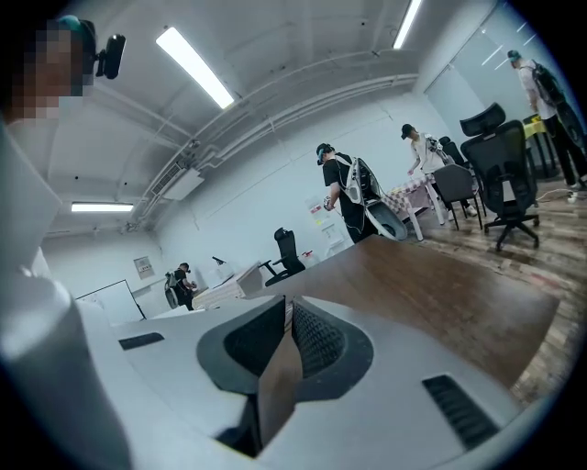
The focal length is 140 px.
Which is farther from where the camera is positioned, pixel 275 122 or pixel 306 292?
pixel 275 122

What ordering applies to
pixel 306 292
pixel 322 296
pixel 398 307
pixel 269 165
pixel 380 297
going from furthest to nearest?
1. pixel 269 165
2. pixel 306 292
3. pixel 322 296
4. pixel 380 297
5. pixel 398 307

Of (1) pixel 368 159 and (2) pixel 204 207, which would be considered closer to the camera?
(1) pixel 368 159

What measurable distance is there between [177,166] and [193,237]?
1.66 metres

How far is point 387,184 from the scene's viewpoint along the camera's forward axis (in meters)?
2.23

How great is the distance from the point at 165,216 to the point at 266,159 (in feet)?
10.36

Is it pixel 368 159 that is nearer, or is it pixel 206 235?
pixel 368 159

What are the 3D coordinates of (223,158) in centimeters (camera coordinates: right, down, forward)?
(-121.8, -129.9, 222.5)

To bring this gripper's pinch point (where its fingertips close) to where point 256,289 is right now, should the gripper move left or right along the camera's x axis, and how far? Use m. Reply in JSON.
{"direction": "left", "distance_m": 0.582}

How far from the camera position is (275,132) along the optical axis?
8.102 ft

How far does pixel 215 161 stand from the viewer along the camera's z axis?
2.24 metres

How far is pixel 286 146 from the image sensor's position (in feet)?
8.08

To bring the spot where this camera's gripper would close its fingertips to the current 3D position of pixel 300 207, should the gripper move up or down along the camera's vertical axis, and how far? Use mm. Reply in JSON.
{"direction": "up", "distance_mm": 449}

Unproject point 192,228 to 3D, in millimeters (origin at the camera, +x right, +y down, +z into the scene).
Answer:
(-2338, -39, 2913)

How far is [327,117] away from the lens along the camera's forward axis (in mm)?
2302

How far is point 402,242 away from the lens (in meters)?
0.47

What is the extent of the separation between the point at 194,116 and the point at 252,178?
162.3 cm

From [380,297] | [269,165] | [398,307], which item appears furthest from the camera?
[269,165]

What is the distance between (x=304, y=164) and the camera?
7.979 feet

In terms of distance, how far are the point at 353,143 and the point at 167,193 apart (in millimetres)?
3772

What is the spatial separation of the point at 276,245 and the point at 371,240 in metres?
2.06

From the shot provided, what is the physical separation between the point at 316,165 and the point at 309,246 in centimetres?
149.3

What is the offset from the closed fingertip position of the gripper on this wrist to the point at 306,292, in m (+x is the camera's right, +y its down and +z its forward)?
(0.075, 0.205, 0.435)

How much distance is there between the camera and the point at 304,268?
190.3cm

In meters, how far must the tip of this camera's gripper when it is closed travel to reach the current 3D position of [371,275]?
0.42

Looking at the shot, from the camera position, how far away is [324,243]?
2465 millimetres

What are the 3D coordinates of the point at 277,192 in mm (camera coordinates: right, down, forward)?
(-241, -701, 2538)
